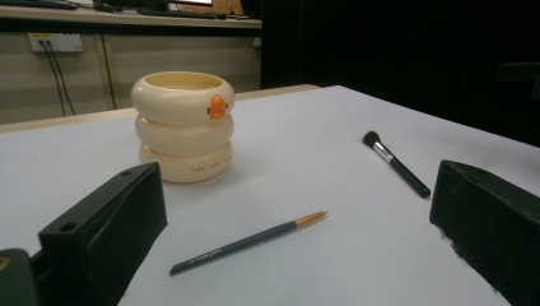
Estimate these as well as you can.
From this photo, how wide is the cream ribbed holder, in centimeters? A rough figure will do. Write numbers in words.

ten centimetres

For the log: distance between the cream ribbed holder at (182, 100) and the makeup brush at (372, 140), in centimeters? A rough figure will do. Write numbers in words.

twenty-nine centimetres

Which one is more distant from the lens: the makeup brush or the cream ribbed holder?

the makeup brush

